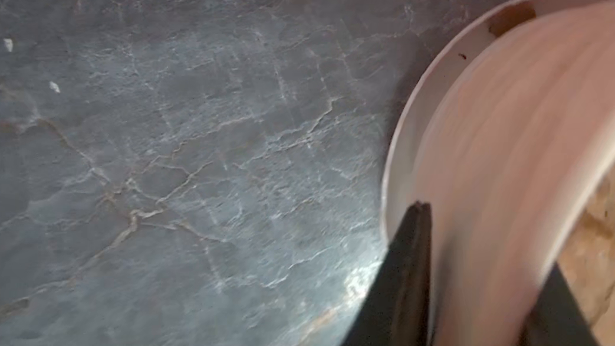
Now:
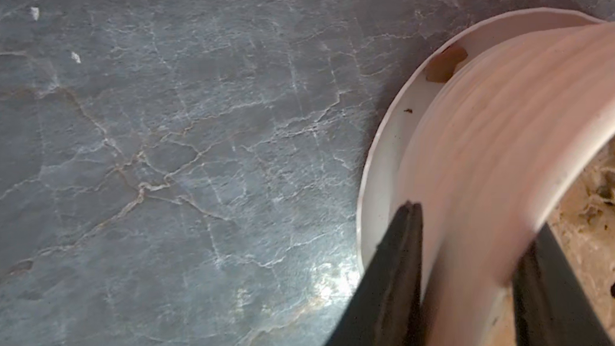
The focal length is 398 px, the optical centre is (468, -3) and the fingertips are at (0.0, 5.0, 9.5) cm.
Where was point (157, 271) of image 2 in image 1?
[157, 300]
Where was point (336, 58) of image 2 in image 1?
[325, 64]
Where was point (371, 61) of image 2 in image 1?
[362, 63]
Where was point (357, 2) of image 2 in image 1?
[342, 3]
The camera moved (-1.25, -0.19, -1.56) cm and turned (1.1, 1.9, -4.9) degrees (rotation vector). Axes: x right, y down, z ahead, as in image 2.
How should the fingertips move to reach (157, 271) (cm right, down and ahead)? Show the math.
Match in image 1: (157, 300)
Lens distortion: small
Corrected for the turn = (157, 300) rotated by (-1.1, -1.9, 4.9) degrees = (104, 292)
Disparity in x = 104 - 157 = -53 px
Pixels from centre = 104 - 468 = -364 px
Depth = (focal length * move right - pixels from centre * move ahead) / disparity = (398 * (-1.25) - (-364) * (-1.56)) / (-53) = (-497.5 - 567.84) / (-53) = -1065.34 / (-53) = 20.1 cm
Right of the camera ≈ -15.7 cm
Down from the camera ≈ 13.0 cm
Offset = (right, down, depth) - fingertips = (-15.7, 13.0, 20.1) - (0.0, 5.0, 9.5) = (-15.7, 8.0, 10.6) cm
Between the fingers? no
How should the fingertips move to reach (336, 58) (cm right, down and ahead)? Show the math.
Match in image 1: (325, 64)
Lens distortion: small
Corrected for the turn = (325, 64) rotated by (-1.1, -1.9, 4.9) degrees = (304, 60)
Disparity in x = 304 - 336 = -32 px
Pixels from centre = 304 - 468 = -164 px
Depth = (focal length * move right - pixels from centre * move ahead) / disparity = (398 * (-1.25) - (-164) * (-1.56)) / (-32) = (-497.5 - 255.84) / (-32) = -753.34 / (-32) = 23.5 cm
Right of the camera ≈ -7.8 cm
Down from the camera ≈ 3.4 cm
Offset = (right, down, depth) - fingertips = (-7.8, 3.4, 23.5) - (0.0, 5.0, 9.5) = (-7.8, -1.6, 14.0) cm
Between the fingers? no
